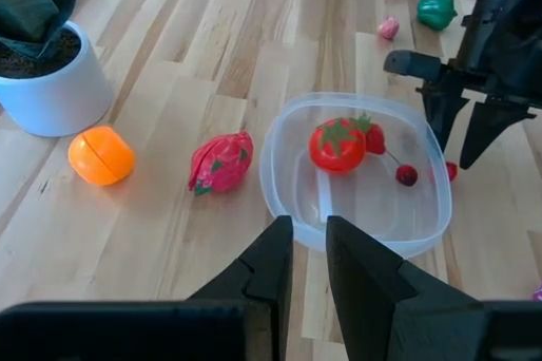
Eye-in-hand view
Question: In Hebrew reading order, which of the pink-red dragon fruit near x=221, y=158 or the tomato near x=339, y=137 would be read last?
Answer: The pink-red dragon fruit

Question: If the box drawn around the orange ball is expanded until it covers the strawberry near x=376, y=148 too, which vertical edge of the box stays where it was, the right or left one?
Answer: Left

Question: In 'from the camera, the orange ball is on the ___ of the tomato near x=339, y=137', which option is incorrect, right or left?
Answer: Right

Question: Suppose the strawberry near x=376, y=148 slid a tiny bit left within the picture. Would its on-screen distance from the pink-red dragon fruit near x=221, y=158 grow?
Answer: No

